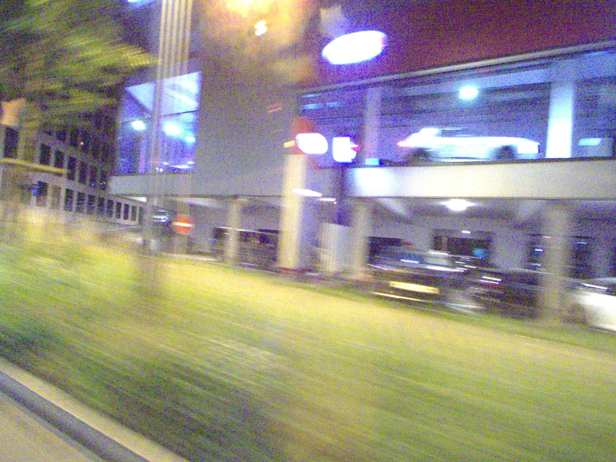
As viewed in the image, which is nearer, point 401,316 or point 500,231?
point 401,316

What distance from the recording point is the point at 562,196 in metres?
10.7

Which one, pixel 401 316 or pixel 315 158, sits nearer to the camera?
pixel 401 316

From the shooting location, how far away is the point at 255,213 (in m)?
29.1

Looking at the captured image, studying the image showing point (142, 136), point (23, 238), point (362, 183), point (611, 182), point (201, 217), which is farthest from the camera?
point (201, 217)

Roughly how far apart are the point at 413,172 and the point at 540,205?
423cm

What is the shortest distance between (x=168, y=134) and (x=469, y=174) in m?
9.98

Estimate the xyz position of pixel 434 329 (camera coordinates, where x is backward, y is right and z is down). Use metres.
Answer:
(-6.41, 2.11, 1.59)

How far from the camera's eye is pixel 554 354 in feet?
18.8

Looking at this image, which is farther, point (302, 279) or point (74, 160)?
point (74, 160)

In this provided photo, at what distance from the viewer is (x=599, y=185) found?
10.3 m

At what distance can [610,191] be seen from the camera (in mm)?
10213

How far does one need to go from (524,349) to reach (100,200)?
5211 centimetres

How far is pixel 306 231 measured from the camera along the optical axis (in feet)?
34.0

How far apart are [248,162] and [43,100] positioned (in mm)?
9894

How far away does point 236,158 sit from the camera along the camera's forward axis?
16451 millimetres

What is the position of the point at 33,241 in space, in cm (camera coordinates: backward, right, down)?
(-673, -500, 19)

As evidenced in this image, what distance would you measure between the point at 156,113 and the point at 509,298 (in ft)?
37.3

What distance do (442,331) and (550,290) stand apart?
6542mm

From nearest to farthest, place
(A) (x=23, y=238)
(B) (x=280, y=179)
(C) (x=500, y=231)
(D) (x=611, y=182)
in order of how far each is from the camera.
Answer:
(A) (x=23, y=238) → (D) (x=611, y=182) → (B) (x=280, y=179) → (C) (x=500, y=231)

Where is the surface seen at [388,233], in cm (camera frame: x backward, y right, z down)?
(-2520, 527, 16)

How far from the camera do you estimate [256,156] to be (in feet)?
52.1

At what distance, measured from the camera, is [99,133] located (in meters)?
46.5
